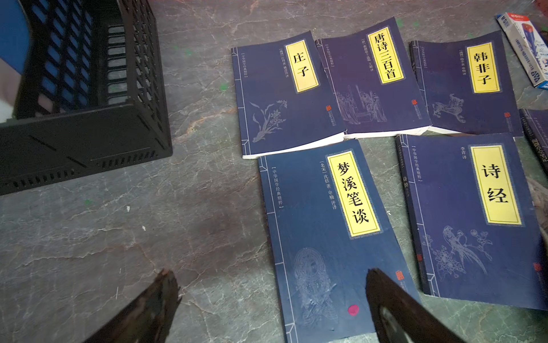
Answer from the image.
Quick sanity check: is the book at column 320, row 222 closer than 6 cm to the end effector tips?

no

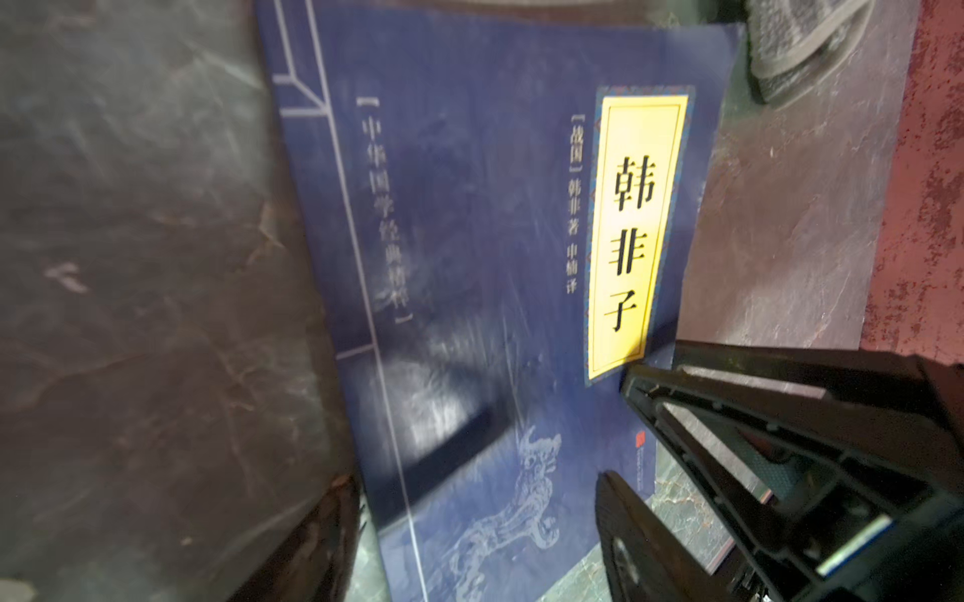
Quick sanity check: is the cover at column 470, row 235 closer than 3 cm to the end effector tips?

no

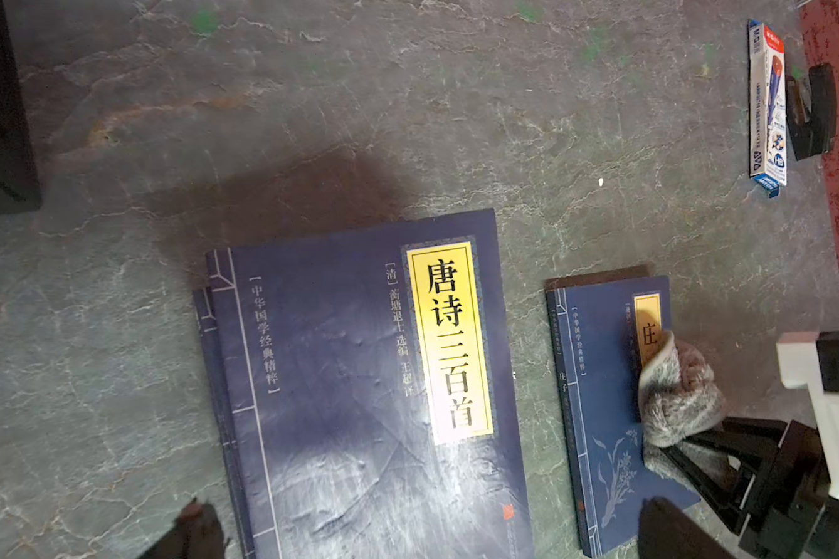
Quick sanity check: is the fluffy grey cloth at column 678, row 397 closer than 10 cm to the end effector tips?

no

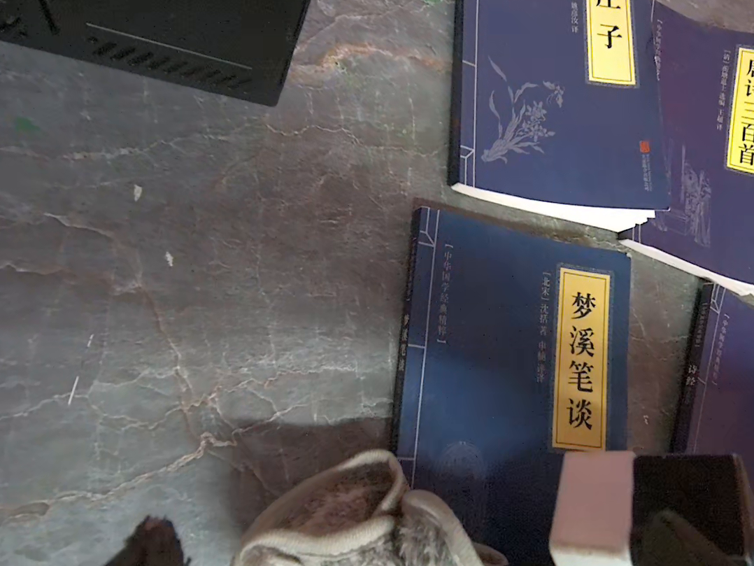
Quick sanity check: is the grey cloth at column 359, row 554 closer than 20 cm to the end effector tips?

yes

